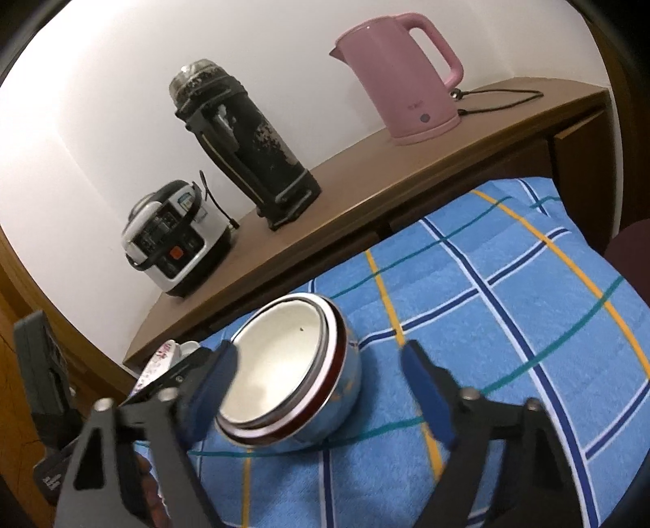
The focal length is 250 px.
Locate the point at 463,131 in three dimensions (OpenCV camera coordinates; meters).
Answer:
(0.222, -0.222, 0.281)

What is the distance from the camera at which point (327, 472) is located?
0.448 feet

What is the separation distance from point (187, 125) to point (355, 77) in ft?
1.504

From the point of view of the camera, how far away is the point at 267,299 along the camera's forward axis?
1.225 ft

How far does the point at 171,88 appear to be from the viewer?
0.271 meters

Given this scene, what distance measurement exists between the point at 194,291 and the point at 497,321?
495 mm

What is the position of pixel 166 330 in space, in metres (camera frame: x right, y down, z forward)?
(-0.295, 0.102, 0.418)

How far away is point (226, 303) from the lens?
14.88 inches

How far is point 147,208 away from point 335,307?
41.2cm

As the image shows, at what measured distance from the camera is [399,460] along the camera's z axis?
117 mm

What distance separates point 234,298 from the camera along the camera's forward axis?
372 mm

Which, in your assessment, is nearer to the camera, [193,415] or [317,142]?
[193,415]

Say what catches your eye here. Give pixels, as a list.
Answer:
- wall [81,122]

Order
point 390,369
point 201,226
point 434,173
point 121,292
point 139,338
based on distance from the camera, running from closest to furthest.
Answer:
point 390,369 → point 434,173 → point 201,226 → point 139,338 → point 121,292

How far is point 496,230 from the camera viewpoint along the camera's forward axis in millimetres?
190

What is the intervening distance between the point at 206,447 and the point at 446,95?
0.604 metres

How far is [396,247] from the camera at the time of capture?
10.52 inches

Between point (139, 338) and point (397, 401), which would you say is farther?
point (139, 338)
